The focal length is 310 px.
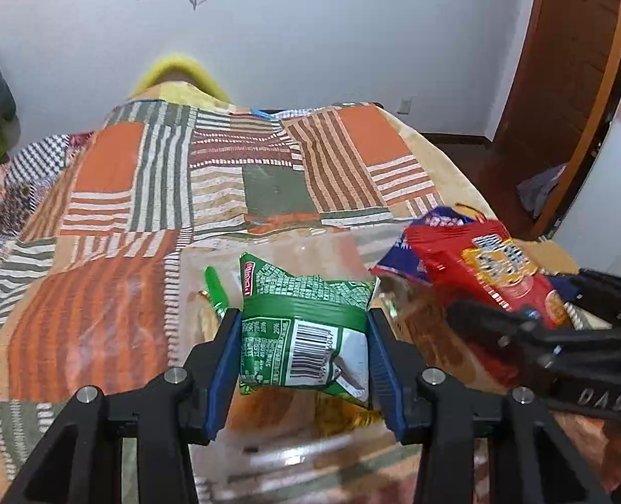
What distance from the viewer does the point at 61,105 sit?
3.256 feet

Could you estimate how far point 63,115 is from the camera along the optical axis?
3.386 feet

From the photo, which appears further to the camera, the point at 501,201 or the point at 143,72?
the point at 501,201

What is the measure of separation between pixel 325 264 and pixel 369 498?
0.231 metres

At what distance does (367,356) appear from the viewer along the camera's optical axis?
0.102 metres

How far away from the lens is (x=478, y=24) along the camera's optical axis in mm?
1330

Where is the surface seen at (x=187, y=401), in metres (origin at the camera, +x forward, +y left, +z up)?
(0.070, 0.032, -0.040)

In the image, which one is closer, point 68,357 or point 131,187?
point 68,357

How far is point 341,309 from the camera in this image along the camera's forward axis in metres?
0.105

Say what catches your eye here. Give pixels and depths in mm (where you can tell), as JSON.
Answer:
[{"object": "small green snack packet", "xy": [306, 330], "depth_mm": 97}, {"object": "clear plastic box", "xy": [285, 455]}, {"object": "green stick", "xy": [218, 288], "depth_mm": 225}, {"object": "patchwork blanket", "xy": [153, 193], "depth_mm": 450}, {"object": "wooden door", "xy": [569, 37]}]

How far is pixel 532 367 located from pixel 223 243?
0.306m

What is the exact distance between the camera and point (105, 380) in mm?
194

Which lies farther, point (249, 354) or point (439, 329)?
point (439, 329)

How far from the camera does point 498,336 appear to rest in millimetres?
119

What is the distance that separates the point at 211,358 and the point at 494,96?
2483 mm

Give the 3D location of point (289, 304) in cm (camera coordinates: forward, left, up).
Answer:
(10.3, 0.7, -1.7)

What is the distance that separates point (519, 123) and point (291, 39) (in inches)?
63.80

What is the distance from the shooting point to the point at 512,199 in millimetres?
1585
